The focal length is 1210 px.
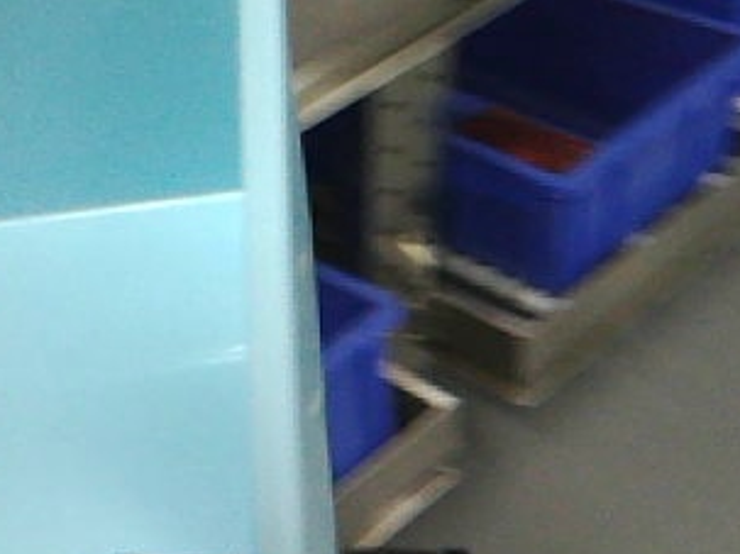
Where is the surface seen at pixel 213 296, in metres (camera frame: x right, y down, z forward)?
(-0.032, 0.004, 0.244)

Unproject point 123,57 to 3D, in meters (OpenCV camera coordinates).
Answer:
(-0.045, -0.040, 0.219)

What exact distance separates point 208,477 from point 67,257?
5.5cm

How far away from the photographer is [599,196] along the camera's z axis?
145.5cm

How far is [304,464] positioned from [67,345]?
4.49 inches

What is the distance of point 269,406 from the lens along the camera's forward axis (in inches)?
4.92

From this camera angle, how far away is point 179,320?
0.233m

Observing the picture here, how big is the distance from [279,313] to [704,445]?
129.4 cm

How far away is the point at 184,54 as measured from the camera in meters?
0.227

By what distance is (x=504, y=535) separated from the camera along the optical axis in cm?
131.3

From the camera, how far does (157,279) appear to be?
0.774 feet

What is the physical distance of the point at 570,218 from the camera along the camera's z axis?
144.2cm

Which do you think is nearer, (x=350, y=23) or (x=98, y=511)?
(x=98, y=511)

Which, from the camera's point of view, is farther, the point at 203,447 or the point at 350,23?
the point at 350,23

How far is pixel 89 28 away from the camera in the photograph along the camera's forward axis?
217 millimetres

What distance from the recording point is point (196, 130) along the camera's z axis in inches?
9.33

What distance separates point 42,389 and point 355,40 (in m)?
0.798

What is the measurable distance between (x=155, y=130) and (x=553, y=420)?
123.8 centimetres

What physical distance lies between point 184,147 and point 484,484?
1.154 m

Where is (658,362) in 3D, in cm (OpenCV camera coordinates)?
(34.1, 10.3, 146.6)
